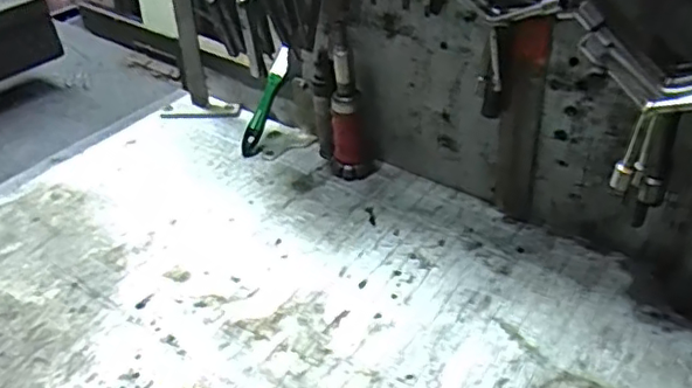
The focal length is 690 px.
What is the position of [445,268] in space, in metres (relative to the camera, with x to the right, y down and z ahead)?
(0.099, 0.073, 0.677)

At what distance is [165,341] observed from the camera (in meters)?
0.62

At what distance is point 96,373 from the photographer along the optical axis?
59.1cm

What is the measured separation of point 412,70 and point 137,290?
358 mm

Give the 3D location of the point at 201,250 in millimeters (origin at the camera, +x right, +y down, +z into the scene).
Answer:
(-151, 59, 716)

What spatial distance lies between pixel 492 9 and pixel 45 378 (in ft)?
1.64

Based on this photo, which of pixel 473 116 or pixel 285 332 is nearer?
pixel 285 332

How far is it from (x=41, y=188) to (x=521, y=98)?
0.56 meters

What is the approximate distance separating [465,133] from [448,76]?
66 millimetres

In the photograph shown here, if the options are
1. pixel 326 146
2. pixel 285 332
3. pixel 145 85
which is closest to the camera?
pixel 285 332

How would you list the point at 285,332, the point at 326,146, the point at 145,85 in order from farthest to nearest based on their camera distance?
the point at 145,85, the point at 326,146, the point at 285,332

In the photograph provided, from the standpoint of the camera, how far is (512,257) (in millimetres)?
688

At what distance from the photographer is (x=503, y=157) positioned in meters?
0.70

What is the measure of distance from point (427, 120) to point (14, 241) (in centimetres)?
46.4

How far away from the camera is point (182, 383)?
58.0cm

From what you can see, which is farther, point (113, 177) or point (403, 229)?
point (113, 177)

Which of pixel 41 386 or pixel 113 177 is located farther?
pixel 113 177

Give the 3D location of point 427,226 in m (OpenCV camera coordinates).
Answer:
(0.086, 0.034, 0.729)

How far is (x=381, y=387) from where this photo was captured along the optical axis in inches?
22.42

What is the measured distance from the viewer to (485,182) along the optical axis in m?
0.74

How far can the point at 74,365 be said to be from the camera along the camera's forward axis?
60.1 cm

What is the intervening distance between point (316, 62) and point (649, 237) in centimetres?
39.8

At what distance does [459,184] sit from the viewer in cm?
77.3
